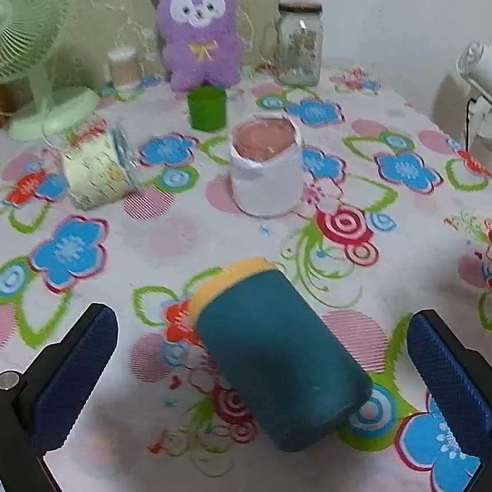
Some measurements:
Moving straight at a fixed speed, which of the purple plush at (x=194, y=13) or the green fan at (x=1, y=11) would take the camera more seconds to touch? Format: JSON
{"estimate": "the purple plush"}
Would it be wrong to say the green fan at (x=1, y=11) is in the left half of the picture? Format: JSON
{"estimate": "no"}
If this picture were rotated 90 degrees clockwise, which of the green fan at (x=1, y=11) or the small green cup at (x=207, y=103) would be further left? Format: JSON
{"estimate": "the small green cup"}
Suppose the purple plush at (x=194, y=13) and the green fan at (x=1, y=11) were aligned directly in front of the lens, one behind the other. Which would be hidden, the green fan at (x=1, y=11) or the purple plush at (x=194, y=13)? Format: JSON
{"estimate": "the purple plush"}
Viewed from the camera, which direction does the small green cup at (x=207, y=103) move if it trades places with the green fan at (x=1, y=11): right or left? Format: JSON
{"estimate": "left"}
